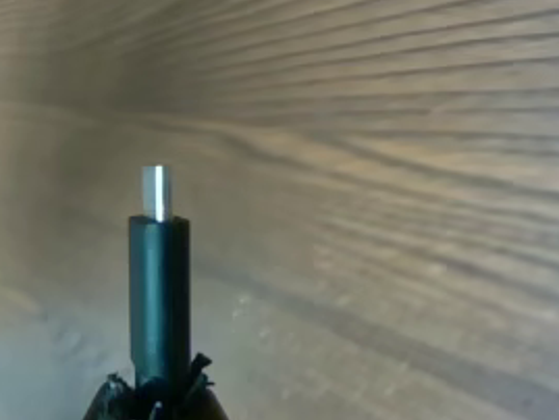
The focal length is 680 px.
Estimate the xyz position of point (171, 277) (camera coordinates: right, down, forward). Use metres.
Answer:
(-0.015, 0.009, 0.091)

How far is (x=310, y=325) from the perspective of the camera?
305mm

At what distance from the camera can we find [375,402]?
28.2 centimetres

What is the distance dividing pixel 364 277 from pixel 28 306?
36.3 cm

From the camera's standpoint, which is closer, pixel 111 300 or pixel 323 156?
pixel 323 156

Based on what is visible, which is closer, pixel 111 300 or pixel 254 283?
pixel 254 283

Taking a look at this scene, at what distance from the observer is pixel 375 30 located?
266mm

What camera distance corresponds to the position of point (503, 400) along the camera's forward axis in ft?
0.793

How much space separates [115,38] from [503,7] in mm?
254

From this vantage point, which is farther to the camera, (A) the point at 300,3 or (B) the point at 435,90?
(A) the point at 300,3

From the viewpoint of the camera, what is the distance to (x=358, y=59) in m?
0.272

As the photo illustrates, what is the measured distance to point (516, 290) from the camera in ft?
0.770

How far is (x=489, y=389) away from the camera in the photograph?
0.246 meters

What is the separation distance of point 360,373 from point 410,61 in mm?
126

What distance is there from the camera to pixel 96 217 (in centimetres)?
44.4

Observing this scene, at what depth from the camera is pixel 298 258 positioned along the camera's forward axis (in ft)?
1.009

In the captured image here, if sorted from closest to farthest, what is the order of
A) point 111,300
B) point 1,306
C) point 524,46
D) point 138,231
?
point 138,231 → point 524,46 → point 111,300 → point 1,306

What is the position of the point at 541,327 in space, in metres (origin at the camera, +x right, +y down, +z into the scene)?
(0.081, 0.037, 0.230)

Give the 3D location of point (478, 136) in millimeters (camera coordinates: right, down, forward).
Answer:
(66, -25, 239)

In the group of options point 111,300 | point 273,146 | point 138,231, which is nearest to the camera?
point 138,231

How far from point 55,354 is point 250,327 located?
0.243 m

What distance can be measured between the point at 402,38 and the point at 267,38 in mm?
74

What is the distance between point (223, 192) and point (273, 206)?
0.037m
